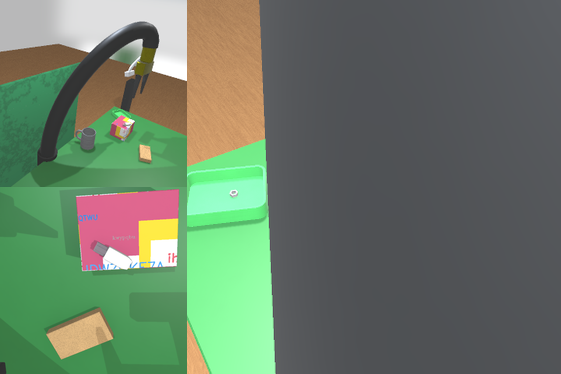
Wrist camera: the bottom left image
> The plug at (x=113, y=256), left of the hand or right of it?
Easy: right.
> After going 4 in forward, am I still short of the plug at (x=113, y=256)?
Yep.
